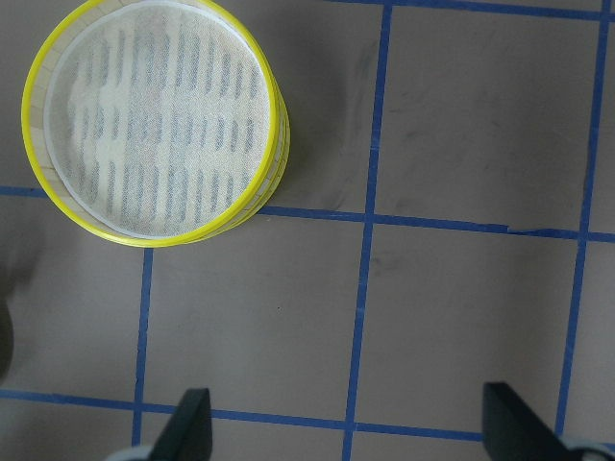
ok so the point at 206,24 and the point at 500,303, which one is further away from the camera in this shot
The point at 500,303 is further away.
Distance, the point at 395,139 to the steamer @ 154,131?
Just about 9.8 inches.
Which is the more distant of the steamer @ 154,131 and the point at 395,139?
The point at 395,139, by depth.
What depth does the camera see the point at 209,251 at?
Looks like 19.7 inches.
